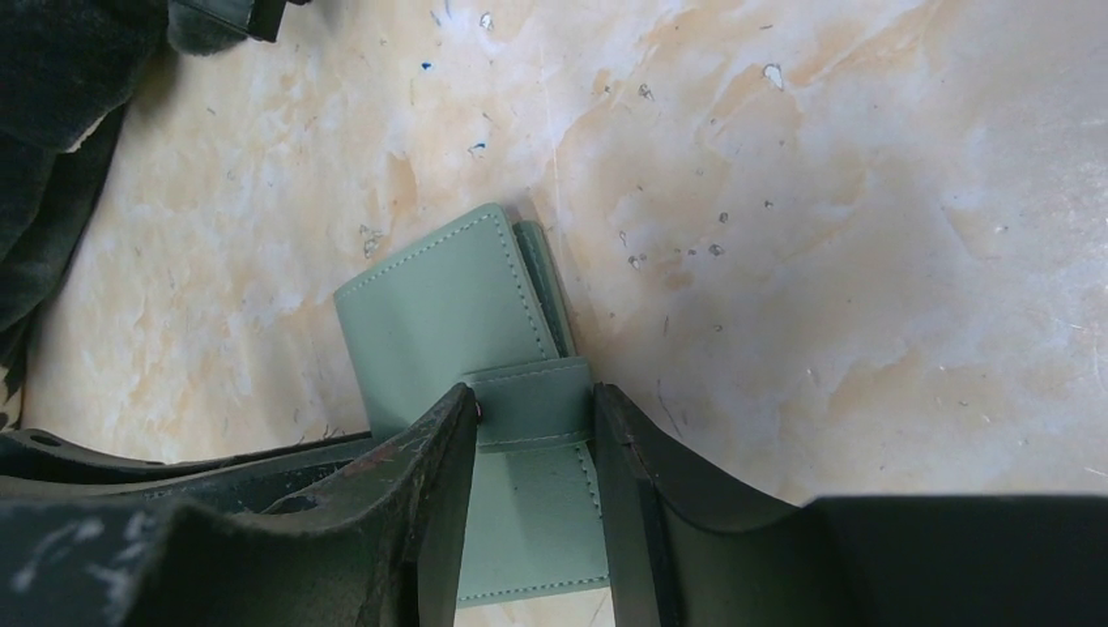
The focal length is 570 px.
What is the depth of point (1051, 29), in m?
0.097
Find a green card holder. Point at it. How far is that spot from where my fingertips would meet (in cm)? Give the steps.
Where the fingertips would meet: at (539, 395), depth ~ 14.9 cm
Green card holder: at (451, 314), depth ~ 16.1 cm
Ahead = object depth - fingertip depth = 16.1 - 14.9 = 1.2 cm
Right of the fingertips ~ -2.5 cm
Down from the fingertips ~ -2.1 cm
Distance = sqrt(ahead**2 + right**2 + down**2) = sqrt(1.2**2 + (-2.5)**2 + (-2.1)**2) = 3.5 cm
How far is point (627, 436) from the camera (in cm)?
10.5
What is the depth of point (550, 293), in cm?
15.5
